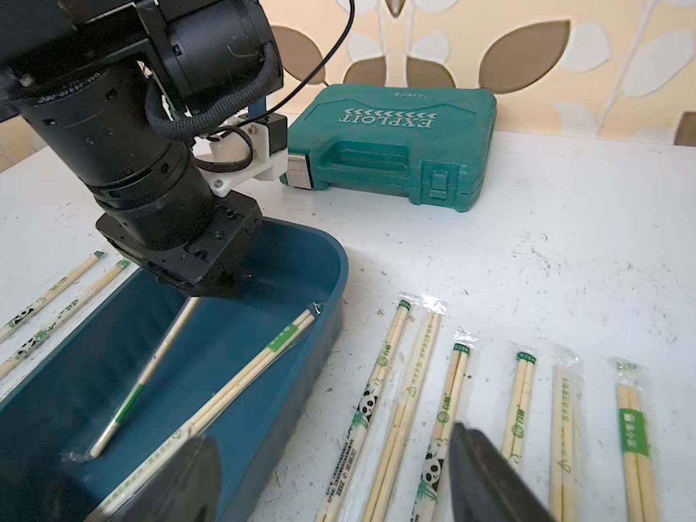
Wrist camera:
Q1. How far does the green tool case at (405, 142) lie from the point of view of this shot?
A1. 0.437 m

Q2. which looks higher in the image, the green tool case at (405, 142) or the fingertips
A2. the green tool case at (405, 142)

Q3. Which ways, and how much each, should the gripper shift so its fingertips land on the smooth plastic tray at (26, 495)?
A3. 0.195 m to the left / 0.162 m down / 0.091 m forward

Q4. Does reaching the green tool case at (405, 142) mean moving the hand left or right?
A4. right

